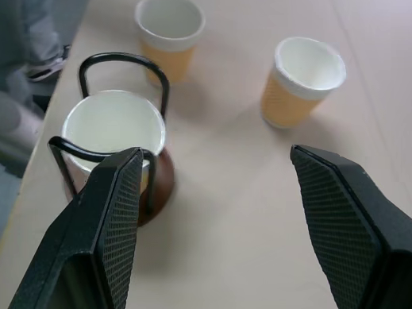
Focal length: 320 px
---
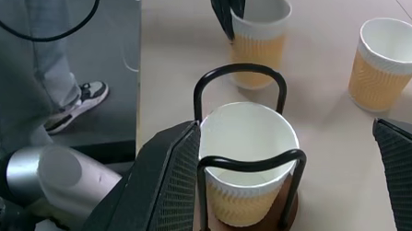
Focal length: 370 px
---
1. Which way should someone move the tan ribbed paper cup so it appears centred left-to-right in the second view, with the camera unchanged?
left
